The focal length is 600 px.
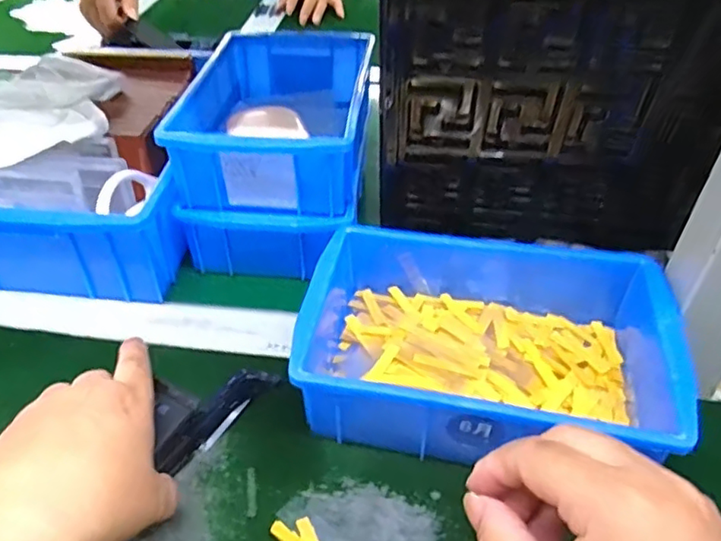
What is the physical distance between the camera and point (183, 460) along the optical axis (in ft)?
1.105

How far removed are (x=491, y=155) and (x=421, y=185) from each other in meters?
0.054

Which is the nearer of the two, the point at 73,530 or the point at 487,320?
the point at 73,530

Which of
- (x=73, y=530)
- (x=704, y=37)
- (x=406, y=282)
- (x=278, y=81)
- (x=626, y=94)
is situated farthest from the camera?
(x=278, y=81)

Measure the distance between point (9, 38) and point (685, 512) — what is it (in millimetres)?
1021

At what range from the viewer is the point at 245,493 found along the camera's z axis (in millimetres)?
325

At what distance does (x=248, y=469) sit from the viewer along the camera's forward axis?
335mm

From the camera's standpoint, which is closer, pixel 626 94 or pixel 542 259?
pixel 626 94

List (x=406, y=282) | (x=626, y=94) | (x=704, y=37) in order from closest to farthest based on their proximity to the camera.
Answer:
(x=704, y=37)
(x=626, y=94)
(x=406, y=282)

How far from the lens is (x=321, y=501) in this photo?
322 mm

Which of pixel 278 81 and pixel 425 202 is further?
pixel 278 81

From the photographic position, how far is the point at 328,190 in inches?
15.92

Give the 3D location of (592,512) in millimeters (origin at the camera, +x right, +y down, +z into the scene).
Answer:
(74, 78, 199)

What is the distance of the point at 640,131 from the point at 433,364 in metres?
0.176

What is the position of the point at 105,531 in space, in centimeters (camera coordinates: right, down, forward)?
(-10.1, 10.3, 23.0)

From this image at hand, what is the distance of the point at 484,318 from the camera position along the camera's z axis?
39.5 cm

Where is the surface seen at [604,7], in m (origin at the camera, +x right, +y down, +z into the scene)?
(0.116, -0.126, 0.298)

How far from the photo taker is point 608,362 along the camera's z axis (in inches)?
14.79

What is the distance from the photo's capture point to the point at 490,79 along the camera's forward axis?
0.338 metres

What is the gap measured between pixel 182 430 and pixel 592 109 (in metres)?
0.288

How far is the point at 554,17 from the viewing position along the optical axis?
305 millimetres

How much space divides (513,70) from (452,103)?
0.038 metres

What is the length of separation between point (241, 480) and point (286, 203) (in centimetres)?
18.5
